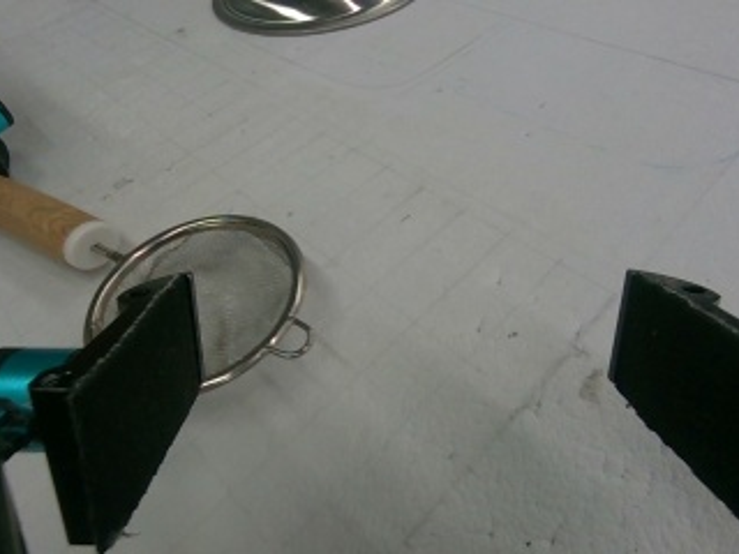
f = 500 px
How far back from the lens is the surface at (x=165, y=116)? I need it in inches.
about 9.6in
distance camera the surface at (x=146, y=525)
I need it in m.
about 0.122m
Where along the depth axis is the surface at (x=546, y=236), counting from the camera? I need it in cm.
about 17.6cm
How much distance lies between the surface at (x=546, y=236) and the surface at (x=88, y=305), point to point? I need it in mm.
about 161mm
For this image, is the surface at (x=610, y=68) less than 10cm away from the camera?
no
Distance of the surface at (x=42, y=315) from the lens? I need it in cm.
about 17.0cm
